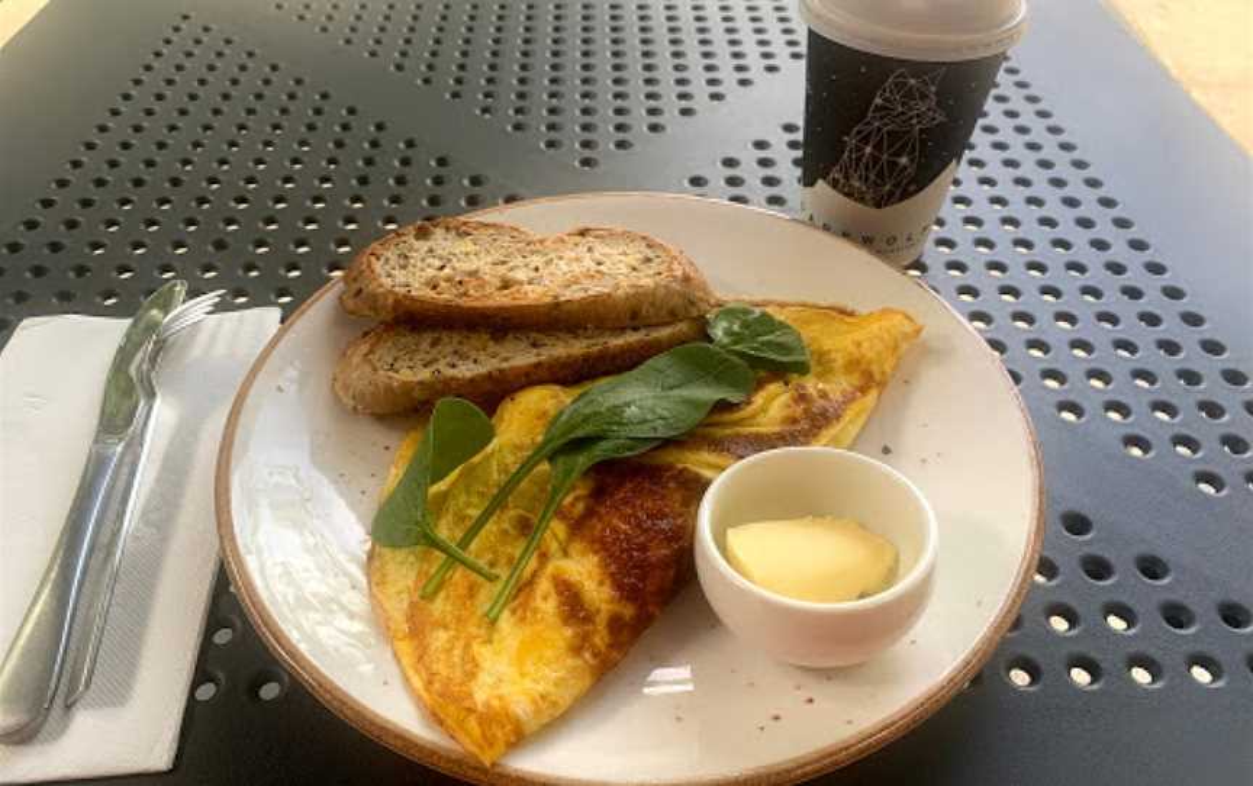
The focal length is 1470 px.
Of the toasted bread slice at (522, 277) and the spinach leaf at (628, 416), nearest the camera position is the spinach leaf.
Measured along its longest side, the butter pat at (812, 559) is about 5.0 cm.
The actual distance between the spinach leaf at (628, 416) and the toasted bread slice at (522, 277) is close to 10.1 cm.
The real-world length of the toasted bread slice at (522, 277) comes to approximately 13.5 cm.
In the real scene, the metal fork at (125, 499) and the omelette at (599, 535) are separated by 16.0 cm, point to point.
